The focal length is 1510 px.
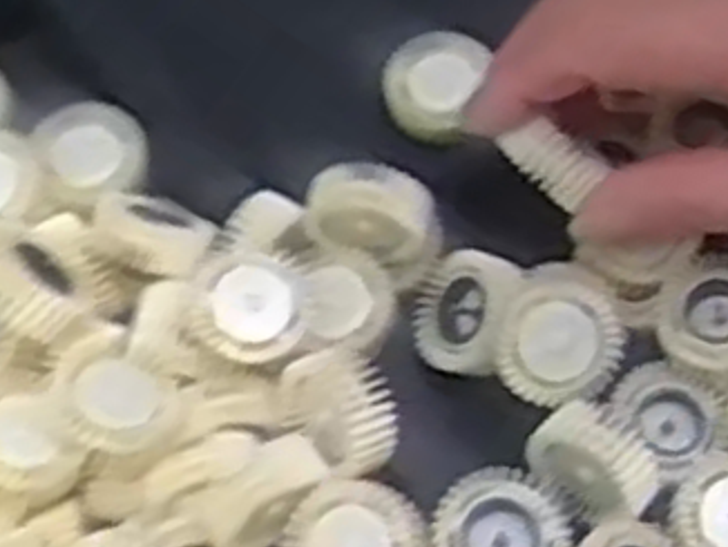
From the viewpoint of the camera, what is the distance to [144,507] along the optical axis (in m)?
0.36

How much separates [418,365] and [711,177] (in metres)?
0.09

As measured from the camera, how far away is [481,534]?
351mm

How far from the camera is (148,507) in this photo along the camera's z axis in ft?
1.20

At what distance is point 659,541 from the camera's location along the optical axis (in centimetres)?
35.6

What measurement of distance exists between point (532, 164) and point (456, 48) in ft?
0.22

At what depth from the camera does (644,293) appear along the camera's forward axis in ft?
1.26

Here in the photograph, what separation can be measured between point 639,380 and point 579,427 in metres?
0.03

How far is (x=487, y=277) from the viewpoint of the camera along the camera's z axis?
385mm

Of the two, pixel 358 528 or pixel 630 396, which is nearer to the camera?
pixel 358 528

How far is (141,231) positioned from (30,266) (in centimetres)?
2.9

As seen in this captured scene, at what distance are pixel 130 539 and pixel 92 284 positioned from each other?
0.232 ft

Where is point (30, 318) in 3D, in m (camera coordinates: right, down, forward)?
(-0.079, 0.010, 0.364)

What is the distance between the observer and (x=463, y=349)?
1.263 ft

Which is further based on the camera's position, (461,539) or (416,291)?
(416,291)

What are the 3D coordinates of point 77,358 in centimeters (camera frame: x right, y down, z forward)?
(-6.9, 2.0, 36.6)

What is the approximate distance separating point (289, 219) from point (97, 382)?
6.8 cm

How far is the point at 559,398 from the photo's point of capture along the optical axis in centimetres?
36.7

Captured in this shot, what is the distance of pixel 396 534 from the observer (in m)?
0.35

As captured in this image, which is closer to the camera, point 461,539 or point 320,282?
point 461,539

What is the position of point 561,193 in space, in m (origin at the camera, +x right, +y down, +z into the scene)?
(0.048, -0.020, 0.367)
